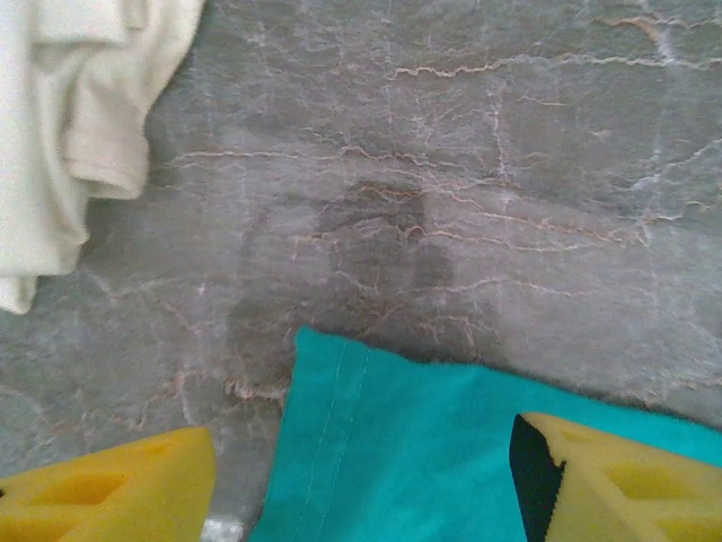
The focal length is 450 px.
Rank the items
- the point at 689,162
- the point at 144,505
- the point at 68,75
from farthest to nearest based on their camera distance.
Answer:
the point at 689,162 → the point at 68,75 → the point at 144,505

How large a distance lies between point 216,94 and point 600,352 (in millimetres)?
126

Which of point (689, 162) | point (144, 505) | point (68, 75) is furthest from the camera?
point (689, 162)

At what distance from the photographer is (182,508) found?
7.9 cm

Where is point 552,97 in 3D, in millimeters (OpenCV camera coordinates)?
(51, -45, 115)

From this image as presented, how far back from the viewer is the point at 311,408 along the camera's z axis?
121 millimetres

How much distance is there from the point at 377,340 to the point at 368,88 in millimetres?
67

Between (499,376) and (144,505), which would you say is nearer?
(144,505)

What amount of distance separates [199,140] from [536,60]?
0.091 meters

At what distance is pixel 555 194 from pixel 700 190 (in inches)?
1.49

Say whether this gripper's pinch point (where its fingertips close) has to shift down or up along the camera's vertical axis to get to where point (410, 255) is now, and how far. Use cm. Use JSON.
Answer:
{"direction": "up", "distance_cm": 3.9}

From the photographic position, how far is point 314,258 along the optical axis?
4.76 inches

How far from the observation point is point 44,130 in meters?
0.094

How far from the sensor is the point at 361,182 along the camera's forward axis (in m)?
0.118

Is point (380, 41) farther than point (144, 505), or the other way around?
point (380, 41)

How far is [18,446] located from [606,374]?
0.171 metres

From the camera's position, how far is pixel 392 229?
12.0 cm

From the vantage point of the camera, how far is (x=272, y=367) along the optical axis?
4.91 inches

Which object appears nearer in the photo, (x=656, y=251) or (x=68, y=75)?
(x=68, y=75)

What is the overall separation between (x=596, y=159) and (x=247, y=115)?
0.304ft

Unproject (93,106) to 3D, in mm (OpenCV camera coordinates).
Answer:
(-60, -38, 100)

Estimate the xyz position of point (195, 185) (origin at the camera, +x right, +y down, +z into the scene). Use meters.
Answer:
(-0.043, -0.023, 0.120)

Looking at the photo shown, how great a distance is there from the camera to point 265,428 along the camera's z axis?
0.127m

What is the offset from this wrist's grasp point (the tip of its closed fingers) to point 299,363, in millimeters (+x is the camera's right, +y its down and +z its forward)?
(-17, -10, 29)

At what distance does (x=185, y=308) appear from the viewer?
12.4 centimetres

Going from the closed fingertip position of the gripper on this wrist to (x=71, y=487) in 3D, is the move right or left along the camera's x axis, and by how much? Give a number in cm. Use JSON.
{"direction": "left", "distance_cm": 4.7}

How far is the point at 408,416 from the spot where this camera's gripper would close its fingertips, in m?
0.029
